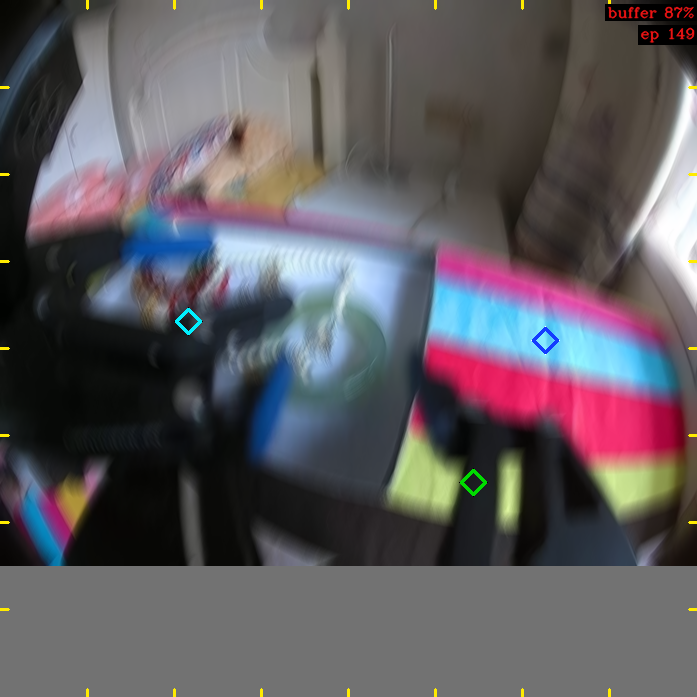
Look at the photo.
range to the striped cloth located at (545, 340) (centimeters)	16.9
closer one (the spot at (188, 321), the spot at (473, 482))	spot at (473, 482)
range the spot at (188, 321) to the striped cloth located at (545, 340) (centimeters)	22.8
